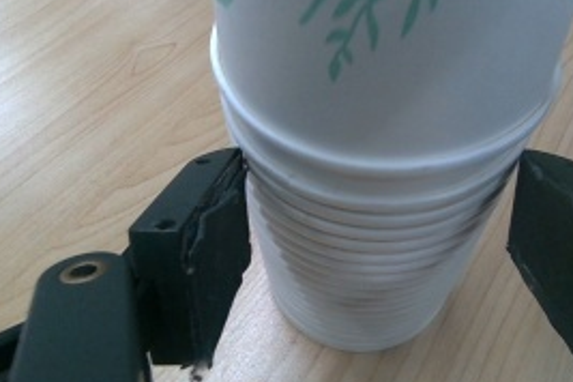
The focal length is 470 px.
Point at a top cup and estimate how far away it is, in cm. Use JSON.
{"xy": [393, 31], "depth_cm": 5.9}
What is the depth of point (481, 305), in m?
0.178
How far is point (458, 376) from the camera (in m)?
0.163
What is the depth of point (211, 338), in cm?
8.1
